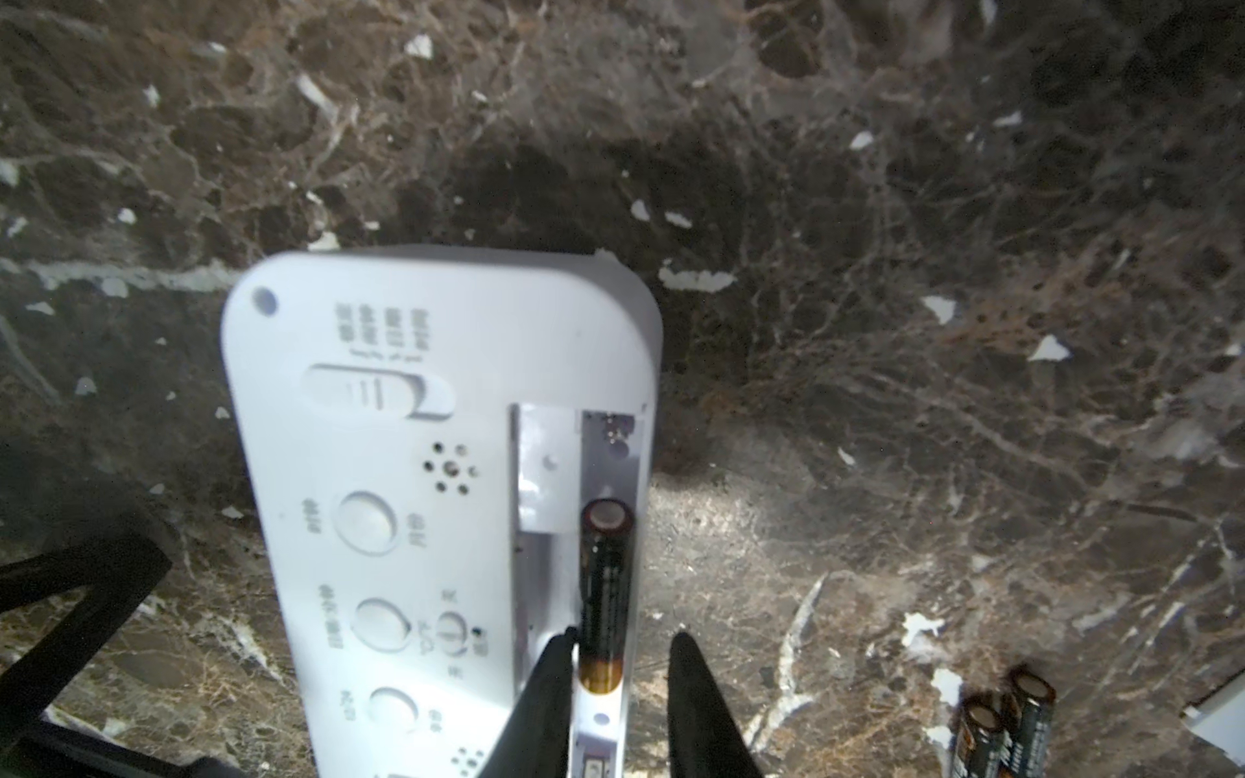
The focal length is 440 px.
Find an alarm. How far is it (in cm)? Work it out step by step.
Position in the image: (404, 471)
Opposite edges: (259, 512), (645, 512)
Apparent span = 645 - 259 = 386 px
True span: about 7.4 cm
Distance = focal length * true span / apparent span = 440 * 7.4 / 386 = 8.4 cm
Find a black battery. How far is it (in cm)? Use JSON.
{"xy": [605, 579], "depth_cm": 8.1}
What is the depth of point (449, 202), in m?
0.108
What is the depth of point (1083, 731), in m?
0.136
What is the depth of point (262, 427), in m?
0.078
